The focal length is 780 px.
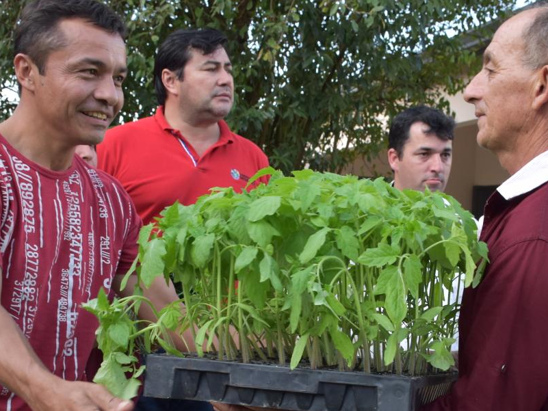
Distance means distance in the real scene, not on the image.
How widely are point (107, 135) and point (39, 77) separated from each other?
1.19m

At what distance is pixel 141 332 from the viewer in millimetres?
1625

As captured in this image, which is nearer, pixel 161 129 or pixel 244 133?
pixel 161 129

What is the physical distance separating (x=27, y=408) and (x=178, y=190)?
135 cm

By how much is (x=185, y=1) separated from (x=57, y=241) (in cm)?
322

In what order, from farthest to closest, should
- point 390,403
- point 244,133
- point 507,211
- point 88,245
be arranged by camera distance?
1. point 244,133
2. point 88,245
3. point 507,211
4. point 390,403

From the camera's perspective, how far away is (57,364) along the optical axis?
78.1 inches

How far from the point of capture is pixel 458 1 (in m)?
5.66

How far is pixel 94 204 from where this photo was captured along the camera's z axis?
216 cm

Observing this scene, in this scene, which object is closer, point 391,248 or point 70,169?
point 391,248

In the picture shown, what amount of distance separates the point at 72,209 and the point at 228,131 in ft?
4.87

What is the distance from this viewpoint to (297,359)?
4.94ft

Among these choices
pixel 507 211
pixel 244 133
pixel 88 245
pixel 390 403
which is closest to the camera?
pixel 390 403

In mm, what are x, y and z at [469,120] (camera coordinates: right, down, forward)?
(1998, -872, 8056)

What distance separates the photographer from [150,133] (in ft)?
10.7

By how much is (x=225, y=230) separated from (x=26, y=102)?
0.82 meters

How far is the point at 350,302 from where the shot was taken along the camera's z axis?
5.20ft

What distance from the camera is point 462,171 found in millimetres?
11077

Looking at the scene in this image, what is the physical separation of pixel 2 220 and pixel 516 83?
1229mm

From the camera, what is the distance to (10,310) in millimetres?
1870

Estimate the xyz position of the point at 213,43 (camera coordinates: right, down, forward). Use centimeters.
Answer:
(-27, -72, 350)

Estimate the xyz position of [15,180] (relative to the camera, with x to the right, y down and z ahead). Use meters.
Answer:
(-0.64, -0.06, 1.93)

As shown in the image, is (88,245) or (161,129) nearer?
(88,245)
